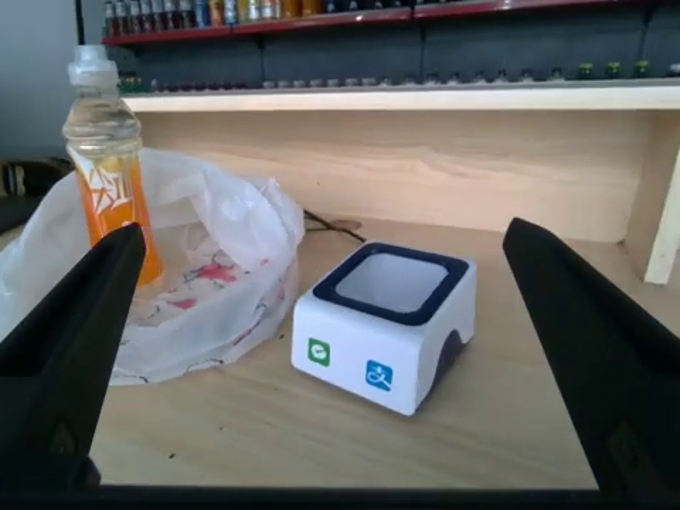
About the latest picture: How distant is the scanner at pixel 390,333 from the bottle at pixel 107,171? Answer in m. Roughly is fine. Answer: 0.29
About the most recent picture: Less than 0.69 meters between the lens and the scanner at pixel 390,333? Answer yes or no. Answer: Yes.
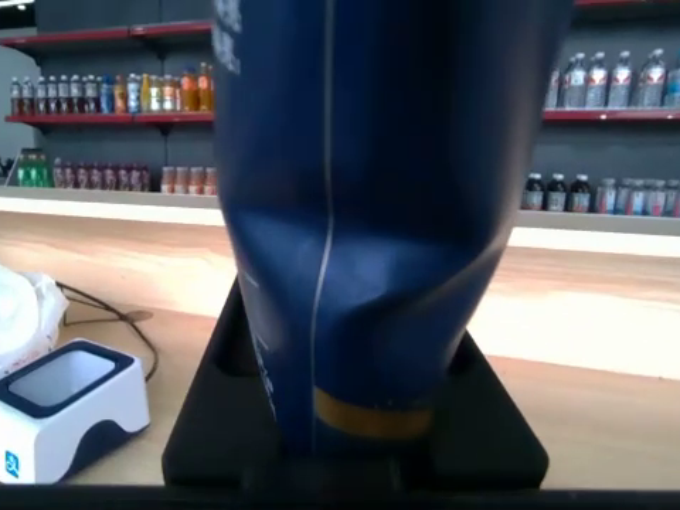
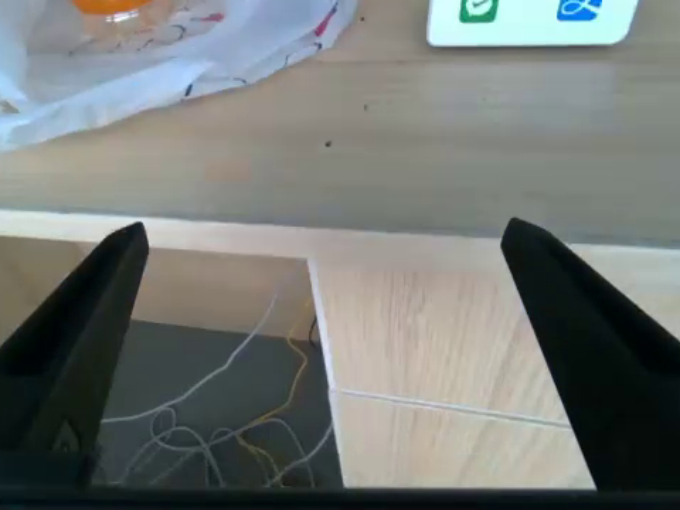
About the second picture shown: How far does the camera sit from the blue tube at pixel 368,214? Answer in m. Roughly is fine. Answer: 0.05
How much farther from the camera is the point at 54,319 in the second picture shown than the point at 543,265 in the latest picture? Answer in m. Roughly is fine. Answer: 0.39
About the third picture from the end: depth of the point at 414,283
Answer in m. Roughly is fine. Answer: 0.33
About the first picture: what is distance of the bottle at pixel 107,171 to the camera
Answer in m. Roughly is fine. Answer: 0.40
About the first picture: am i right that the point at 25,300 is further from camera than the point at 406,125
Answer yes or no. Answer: No.
